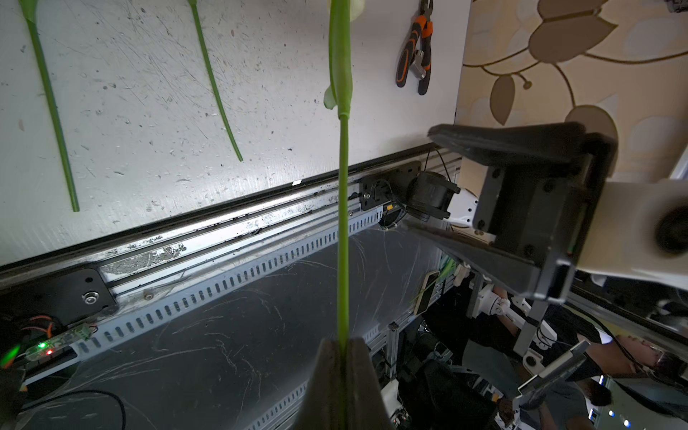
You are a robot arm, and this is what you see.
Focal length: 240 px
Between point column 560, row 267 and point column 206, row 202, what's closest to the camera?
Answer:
Point column 560, row 267
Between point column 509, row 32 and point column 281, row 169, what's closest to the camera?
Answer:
Point column 281, row 169
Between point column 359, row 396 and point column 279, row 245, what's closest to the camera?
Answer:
Point column 359, row 396
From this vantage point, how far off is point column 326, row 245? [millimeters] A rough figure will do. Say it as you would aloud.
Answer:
Four hundred ninety-four millimetres
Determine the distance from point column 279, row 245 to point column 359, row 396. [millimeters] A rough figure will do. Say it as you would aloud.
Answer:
Three hundred seventy-eight millimetres
